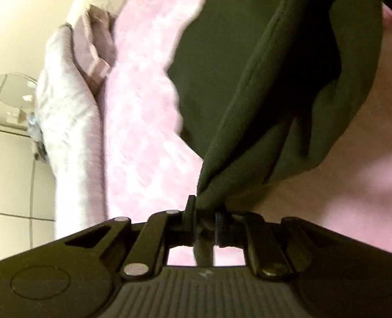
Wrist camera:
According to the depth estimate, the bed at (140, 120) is 61.1 cm from the camera.
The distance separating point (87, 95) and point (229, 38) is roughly 75.1 cm.
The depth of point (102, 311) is 4.6 cm.
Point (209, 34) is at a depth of 36.3 cm.
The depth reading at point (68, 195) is 77.6 cm.
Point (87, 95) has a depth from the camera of 88.0 cm.
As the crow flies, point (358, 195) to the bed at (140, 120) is 53.8 cm.
